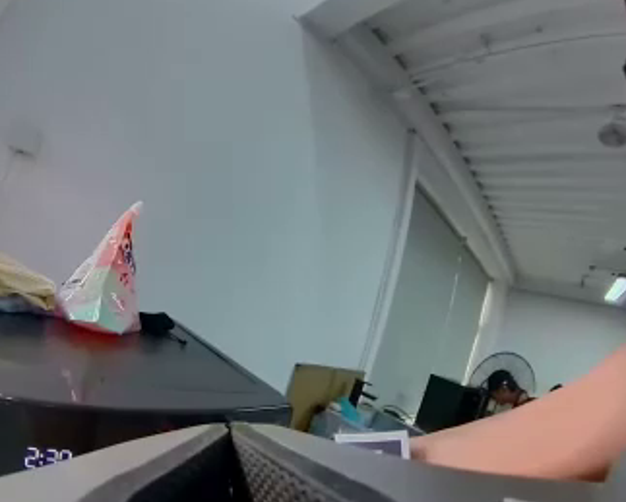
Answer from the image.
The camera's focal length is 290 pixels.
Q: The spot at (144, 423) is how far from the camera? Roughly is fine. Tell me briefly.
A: Maybe 20 cm.
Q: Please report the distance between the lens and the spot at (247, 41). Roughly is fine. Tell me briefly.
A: 115 cm.
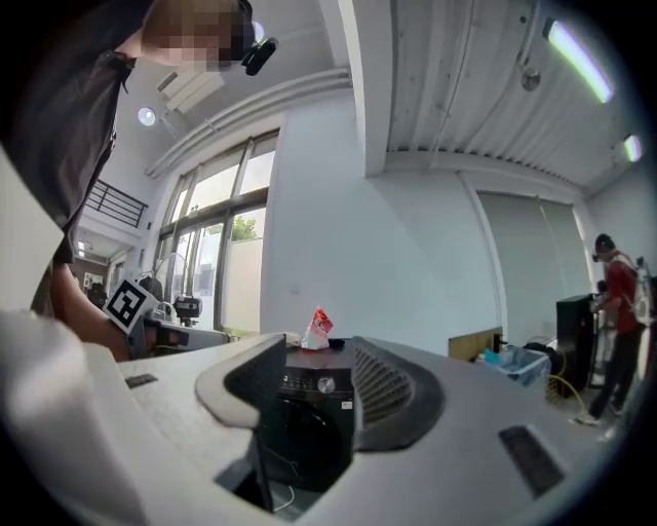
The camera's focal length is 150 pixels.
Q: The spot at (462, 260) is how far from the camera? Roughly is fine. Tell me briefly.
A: Maybe 114 cm.
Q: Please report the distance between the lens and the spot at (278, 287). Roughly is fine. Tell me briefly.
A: 149 cm.
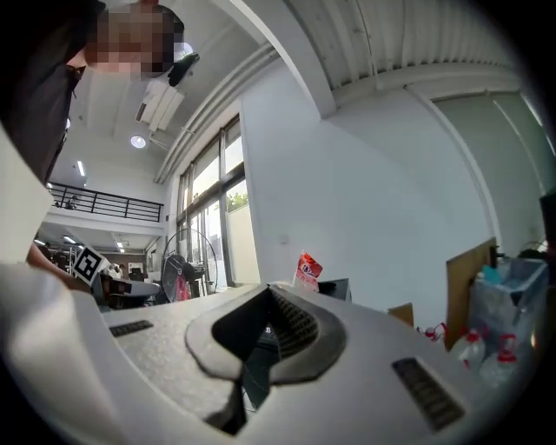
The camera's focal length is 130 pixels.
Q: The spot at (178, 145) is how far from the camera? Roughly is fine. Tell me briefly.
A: Maybe 331 cm.
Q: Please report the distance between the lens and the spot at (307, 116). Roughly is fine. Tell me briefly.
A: 129 cm.
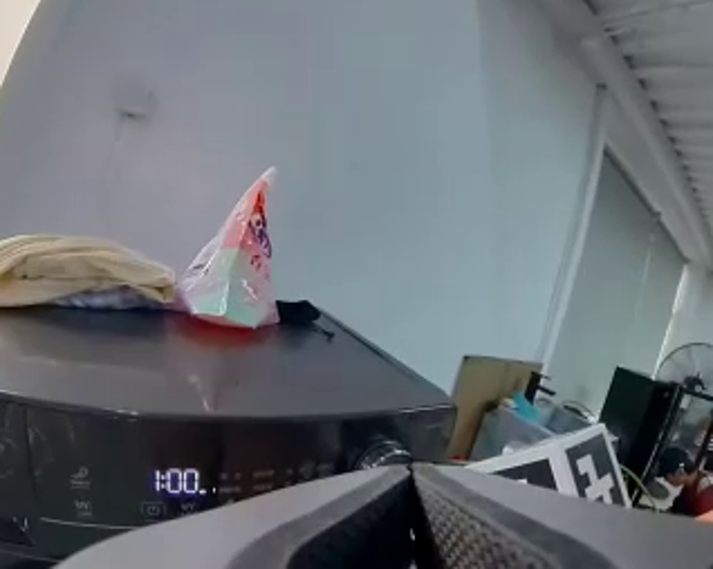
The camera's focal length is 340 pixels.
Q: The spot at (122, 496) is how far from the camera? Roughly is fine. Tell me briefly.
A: Maybe 20 cm.
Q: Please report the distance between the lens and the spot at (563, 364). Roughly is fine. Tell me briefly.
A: 204 cm.
